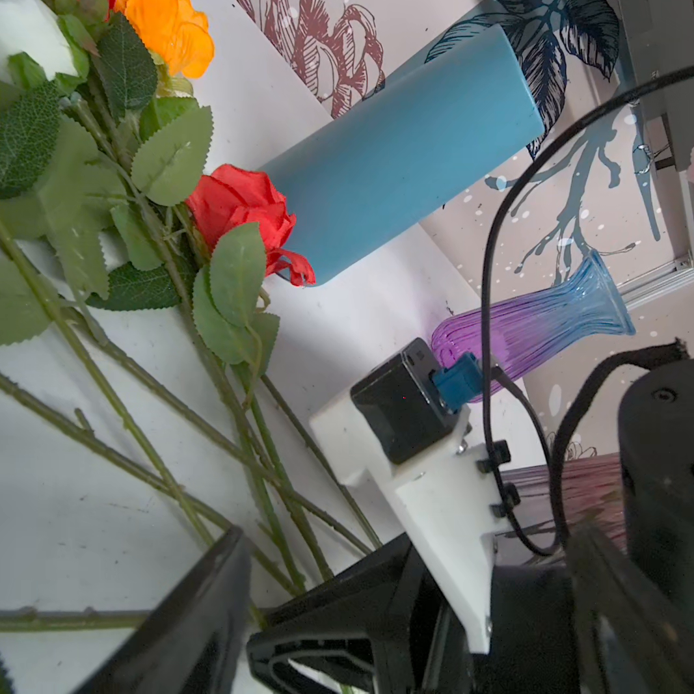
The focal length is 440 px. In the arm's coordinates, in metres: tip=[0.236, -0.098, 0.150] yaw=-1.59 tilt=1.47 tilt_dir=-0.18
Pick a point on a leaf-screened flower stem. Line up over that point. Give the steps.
Leaf-screened flower stem: pixel (278, 402)
Going straight down, the gripper lands at: (33, 672)
Error right in the picture ≈ 0.061 m
Error up in the picture ≈ 0.140 m
Picture right, in the arm's axes = (cos(yaw), sin(yaw)) = (cos(-1.59), sin(-1.59)) = (-0.019, -1.000)
Picture up, in the arm's axes = (-sin(yaw), cos(yaw)) = (1.000, -0.019)
Move = error right × picture right + error up × picture up = 0.061 × (-0.019, -1.000) + 0.140 × (1.000, -0.019) = (0.139, -0.064) m
Goal = tip + move = (0.236, -0.098) + (0.139, -0.064) = (0.375, -0.162) m
Distance to move = √(0.139² + (-0.064)²) = 0.153 m
Lined up already (within 0.02 m)? 0.153 ≥ 0.02, so no
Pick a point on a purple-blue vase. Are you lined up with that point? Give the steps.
Purple-blue vase: pixel (538, 324)
Going straight down, the gripper lands at: (33, 672)
Error right in the picture ≈ 0.285 m
Error up in the picture ≈ 0.335 m
Picture right, in the arm's axes = (cos(yaw), sin(yaw)) = (cos(-1.59), sin(-1.59)) = (-0.019, -1.000)
Picture up, in the arm's axes = (-sin(yaw), cos(yaw)) = (1.000, -0.019)
Move = error right × picture right + error up × picture up = 0.285 × (-0.019, -1.000) + 0.335 × (1.000, -0.019) = (0.330, -0.291) m
Goal = tip + move = (0.236, -0.098) + (0.330, -0.291) = (0.566, -0.389) m
Distance to move = √(0.330² + (-0.291)²) = 0.440 m
Lined up (within 0.02 m)? 0.440 ≥ 0.02, so no
